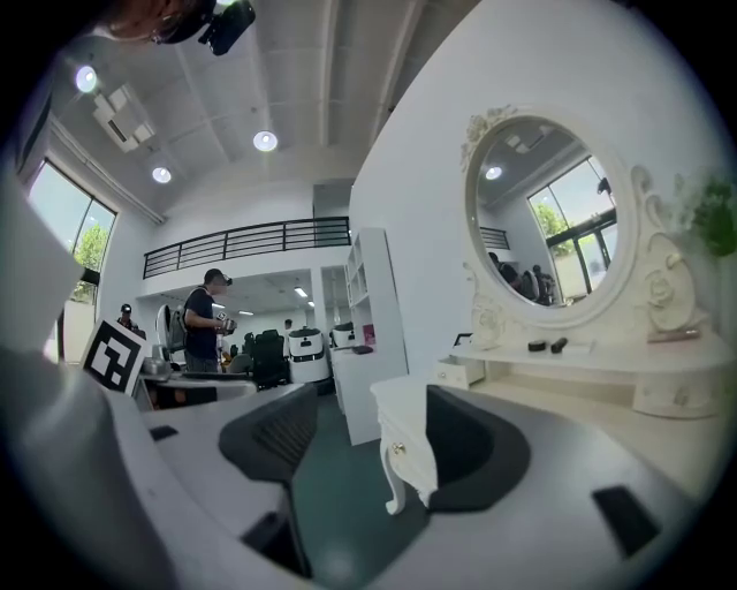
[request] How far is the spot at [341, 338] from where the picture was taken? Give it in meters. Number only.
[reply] 2.685
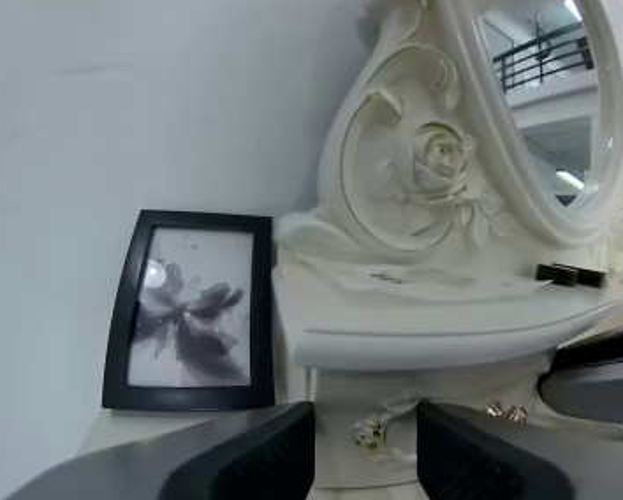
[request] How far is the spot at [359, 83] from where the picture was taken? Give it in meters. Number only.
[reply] 0.192
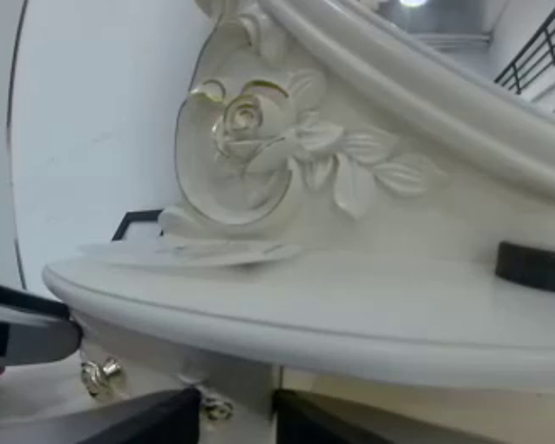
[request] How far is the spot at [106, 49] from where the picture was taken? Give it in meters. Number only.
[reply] 0.354
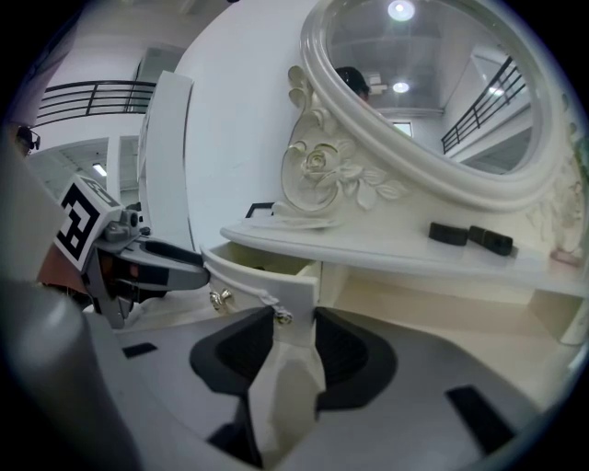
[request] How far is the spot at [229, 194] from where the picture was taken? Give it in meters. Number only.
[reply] 0.463
